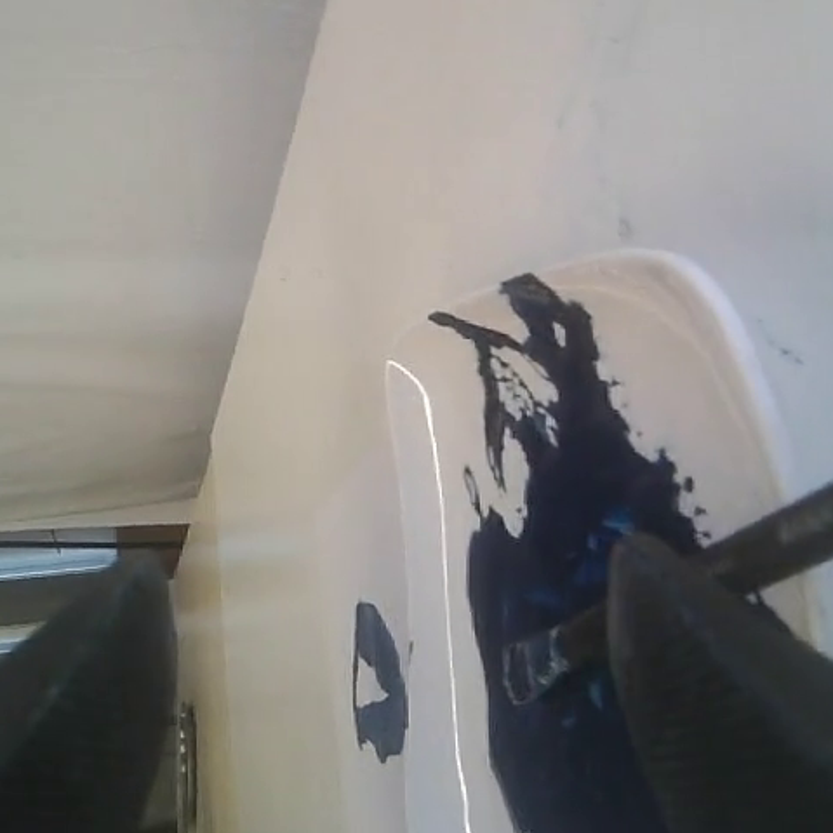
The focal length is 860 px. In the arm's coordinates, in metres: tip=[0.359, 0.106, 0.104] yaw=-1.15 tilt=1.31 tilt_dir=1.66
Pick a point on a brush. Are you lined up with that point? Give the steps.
Brush: pixel (825, 513)
Spot straight below the gripper: (815, 588)
Offset right in the image ≈ 0.003 m
Offset up in the image ≈ 0.013 m
Image right, in the arm's axes = (cos(yaw), sin(yaw)) = (cos(-1.15), sin(-1.15)) = (0.408, -0.913)
Image up, in the arm's axes = (-sin(yaw), cos(yaw)) = (0.913, 0.408)
Move = offset right × image right + offset up × image up = 0.003 × (0.408, -0.913) + 0.013 × (0.913, 0.408) = (0.013, 0.003) m
Target = tip + move = (0.359, 0.106) + (0.013, 0.003) = (0.372, 0.109) m
Length of the move = √(0.013² + 0.003²) = 0.013 m
Lined up (within 0.02 m)? 0.013 < 0.02, so yes
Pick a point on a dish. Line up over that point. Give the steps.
Dish: pixel (722, 350)
Spot straight below the gripper: (815, 588)
Offset right in the image ≈ -0.053 m
Offset up in the image ≈ 0.039 m
Image right, in the arm's axes = (cos(yaw), sin(yaw)) = (cos(-1.15), sin(-1.15)) = (0.408, -0.913)
Image up, in the arm's axes = (-sin(yaw), cos(yaw)) = (0.913, 0.408)
Move = offset right × image right + offset up × image up = -0.053 × (0.408, -0.913) + 0.039 × (0.913, 0.408) = (0.014, 0.064) m
Target = tip + move = (0.359, 0.106) + (0.014, 0.064) = (0.373, 0.170) m
Length of the move = √(0.014² + 0.064²) = 0.066 m
Lined up to begin with (within 0.02 m)? 0.066 ≥ 0.02, so no
